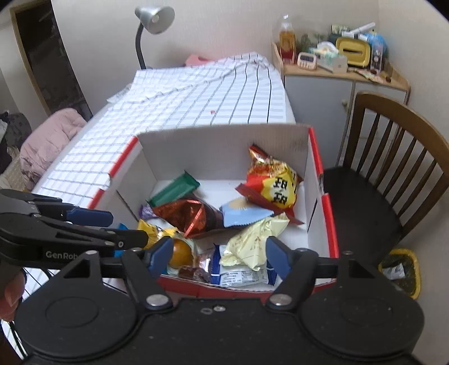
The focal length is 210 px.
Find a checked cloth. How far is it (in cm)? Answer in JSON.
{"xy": [196, 103], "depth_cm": 61.3}
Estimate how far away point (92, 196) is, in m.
0.405
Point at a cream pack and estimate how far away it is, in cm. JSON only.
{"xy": [252, 241], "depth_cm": 22.0}
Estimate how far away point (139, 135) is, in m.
0.321
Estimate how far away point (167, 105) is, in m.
0.651
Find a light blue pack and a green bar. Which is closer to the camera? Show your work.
Light blue pack: at (241, 214), depth: about 25.8 cm
Green bar: at (174, 189), depth: about 33.8 cm
Depths: 25.8 < 33.8
Closer to the camera: light blue pack
